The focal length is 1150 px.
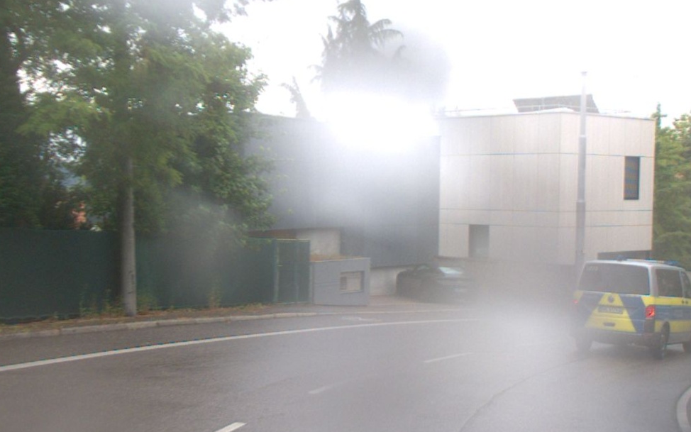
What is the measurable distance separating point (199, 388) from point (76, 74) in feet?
27.4

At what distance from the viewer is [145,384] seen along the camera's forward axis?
543 inches

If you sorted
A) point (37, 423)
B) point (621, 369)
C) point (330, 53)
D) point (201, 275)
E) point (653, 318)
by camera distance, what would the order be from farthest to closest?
1. point (330, 53)
2. point (201, 275)
3. point (653, 318)
4. point (621, 369)
5. point (37, 423)

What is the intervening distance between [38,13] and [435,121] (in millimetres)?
31182

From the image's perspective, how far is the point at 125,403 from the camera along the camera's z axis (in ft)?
38.6

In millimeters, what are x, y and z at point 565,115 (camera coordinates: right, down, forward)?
(8812, -3865, 47067)

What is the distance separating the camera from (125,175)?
81.0 ft

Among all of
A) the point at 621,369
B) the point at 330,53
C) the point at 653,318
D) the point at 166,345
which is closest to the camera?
the point at 166,345

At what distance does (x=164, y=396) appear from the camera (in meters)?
12.8

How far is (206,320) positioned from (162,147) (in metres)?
4.13

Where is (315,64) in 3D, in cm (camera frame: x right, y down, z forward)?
(-176, -816, 6554)

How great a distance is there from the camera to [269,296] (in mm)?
30935

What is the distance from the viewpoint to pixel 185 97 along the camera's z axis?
2354 centimetres

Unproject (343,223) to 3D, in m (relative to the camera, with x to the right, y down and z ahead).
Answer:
(-0.06, 0.25, 40.34)

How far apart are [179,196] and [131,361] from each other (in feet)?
36.1

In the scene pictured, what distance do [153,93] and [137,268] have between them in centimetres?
538

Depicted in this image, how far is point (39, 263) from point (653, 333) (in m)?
12.4

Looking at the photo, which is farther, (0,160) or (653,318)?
(653,318)

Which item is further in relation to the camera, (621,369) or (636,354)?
(636,354)

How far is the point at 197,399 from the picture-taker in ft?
41.3

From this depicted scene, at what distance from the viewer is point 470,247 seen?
1983 inches

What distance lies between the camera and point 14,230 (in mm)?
21591

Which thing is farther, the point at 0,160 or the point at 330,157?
the point at 330,157
